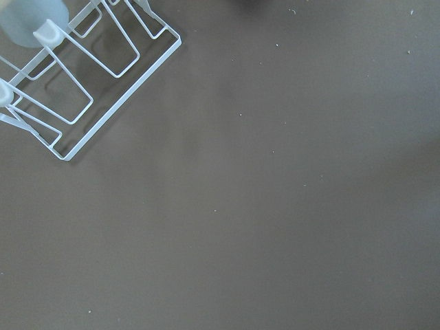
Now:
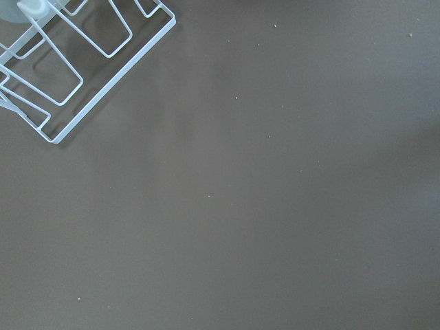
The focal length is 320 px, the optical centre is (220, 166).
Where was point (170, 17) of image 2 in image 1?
[175, 38]
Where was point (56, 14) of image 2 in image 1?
[65, 38]
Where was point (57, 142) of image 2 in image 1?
[68, 159]
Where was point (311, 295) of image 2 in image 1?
[316, 306]
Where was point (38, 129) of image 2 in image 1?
[50, 147]
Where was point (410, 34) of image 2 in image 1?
[408, 51]
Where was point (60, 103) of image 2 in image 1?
[71, 122]
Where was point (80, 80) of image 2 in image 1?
[90, 99]
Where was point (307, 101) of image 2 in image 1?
[309, 117]
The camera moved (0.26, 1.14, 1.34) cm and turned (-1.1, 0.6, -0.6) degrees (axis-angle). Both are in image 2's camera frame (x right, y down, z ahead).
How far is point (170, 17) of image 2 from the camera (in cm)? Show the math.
Match in image 1: (175, 38)
Lens distortion: small
With the camera's turn undone = (175, 38) rotated by (1.1, -0.6, 0.6) degrees = (173, 30)
Shift in y = 30 - 17 = 13 px
Pixels from centre = 30 - 166 = -136 px
Depth = (focal length * move down - pixels from centre * move ahead) / shift = (320 * 1.14 - (-136) * 1.34) / 13 = (364.8 - (-182.24)) / 13 = 547.04 / 13 = 42.1 cm
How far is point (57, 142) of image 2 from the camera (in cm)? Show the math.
Match in image 1: (68, 159)
Lens distortion: small
With the camera's turn undone = (68, 159) rotated by (1.1, -0.6, 0.6) degrees = (64, 151)
Shift in y = 151 - 142 = 9 px, too small to triangulate
Estimated depth ≈ 40.6 cm
